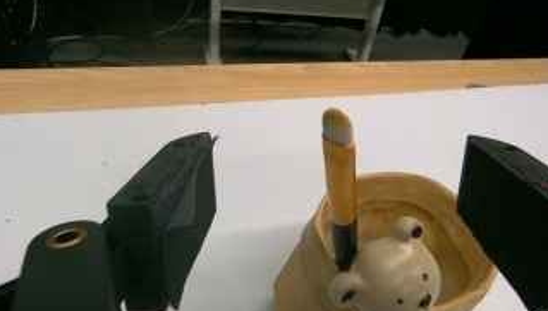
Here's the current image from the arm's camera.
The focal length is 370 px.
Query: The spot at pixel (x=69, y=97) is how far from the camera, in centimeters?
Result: About 33.6 cm.
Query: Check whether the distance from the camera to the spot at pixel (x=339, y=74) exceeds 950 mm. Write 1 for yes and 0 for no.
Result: 0
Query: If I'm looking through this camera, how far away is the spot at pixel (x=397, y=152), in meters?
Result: Maybe 0.305 m.
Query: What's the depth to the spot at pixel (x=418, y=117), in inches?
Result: It's about 13.6 in away.
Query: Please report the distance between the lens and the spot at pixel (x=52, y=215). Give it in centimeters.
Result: Somewhere near 22.5 cm.
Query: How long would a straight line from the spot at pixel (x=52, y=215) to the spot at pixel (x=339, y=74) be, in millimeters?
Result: approx 314 mm
